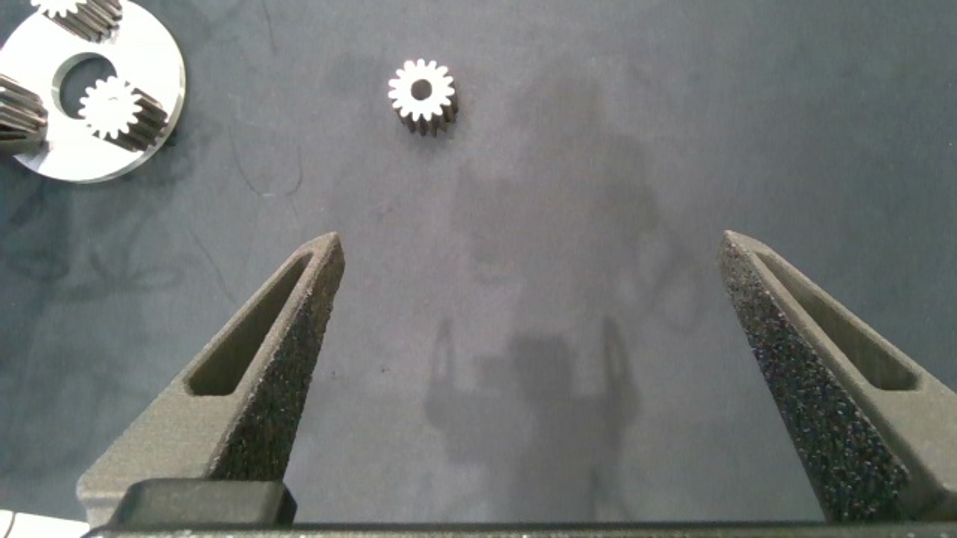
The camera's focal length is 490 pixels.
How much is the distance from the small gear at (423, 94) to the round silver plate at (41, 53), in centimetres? Close to 28.2 centimetres.
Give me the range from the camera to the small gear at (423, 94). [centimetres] I'd estimate 31.7 centimetres.
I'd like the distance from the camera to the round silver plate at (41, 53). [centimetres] Close to 34.6 centimetres.
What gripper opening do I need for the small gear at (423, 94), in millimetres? 41 millimetres
